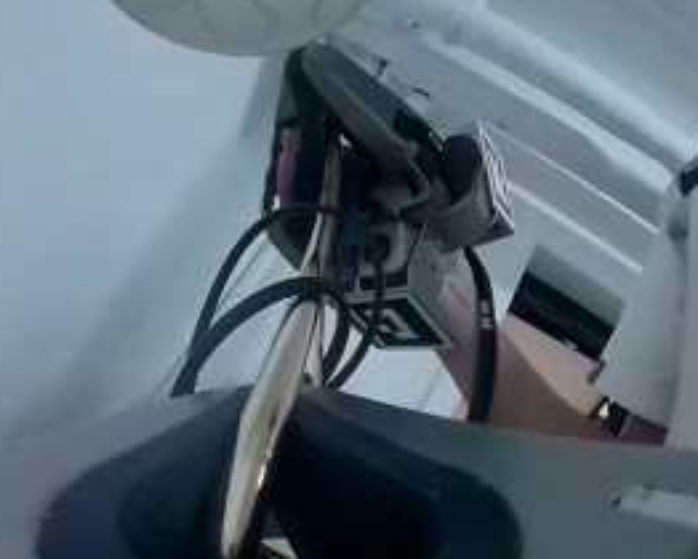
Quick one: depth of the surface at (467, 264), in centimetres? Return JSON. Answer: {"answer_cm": 26.8}
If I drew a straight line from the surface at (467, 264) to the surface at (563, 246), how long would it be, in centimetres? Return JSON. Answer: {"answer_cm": 148.1}
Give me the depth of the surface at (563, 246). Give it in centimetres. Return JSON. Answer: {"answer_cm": 154.4}
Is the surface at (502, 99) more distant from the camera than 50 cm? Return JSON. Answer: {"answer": true}
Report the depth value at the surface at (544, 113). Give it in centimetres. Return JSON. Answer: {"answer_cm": 117.8}
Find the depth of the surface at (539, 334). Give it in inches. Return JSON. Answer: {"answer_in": 72.4}
